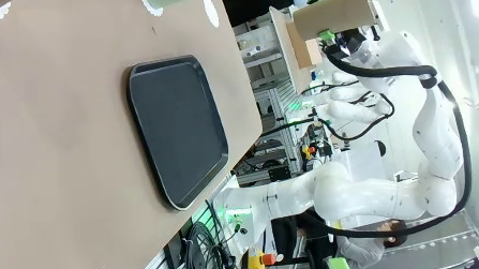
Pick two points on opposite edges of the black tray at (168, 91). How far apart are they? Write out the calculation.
Actual size ≈ 26.3 cm
Edge pixels: (157, 61), (202, 190)
Size in pixels = √((202 - 157)² + (190 - 61)²) = 137 px
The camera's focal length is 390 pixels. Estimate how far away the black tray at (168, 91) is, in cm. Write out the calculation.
Depth = focal length × actual size / size in pixels = 390 × 26.3 / 137 = 74.9 cm
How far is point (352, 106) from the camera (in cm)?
260.4
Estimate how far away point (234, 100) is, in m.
1.086
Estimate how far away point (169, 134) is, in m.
0.698
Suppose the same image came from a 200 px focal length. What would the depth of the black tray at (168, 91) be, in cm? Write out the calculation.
Depth = focal length × actual size / size in pixels = 200 × 26.3 / 137 = 38.4 cm
